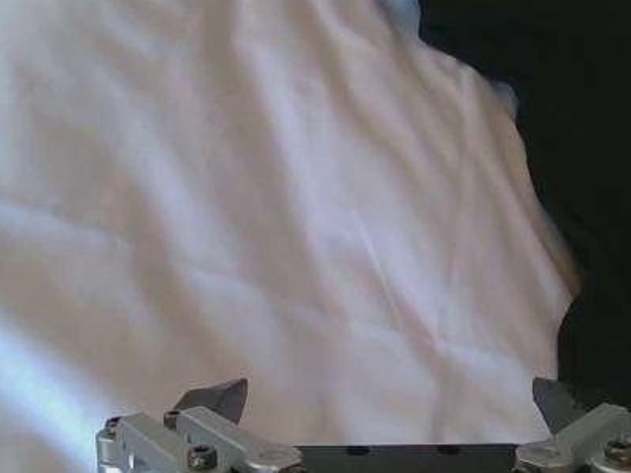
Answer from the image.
- Determine whether the spot at pixel (147, 281) is located at a distance greater than 10 cm from the camera. Format: JSON
- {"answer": true}
- Determine whether the spot at pixel (620, 178) is located at a distance greater than 80 cm from the camera. Format: JSON
- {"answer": false}
- Determine whether the spot at pixel (77, 278) is located at a distance greater than 50 cm from the camera. Format: JSON
- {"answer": false}
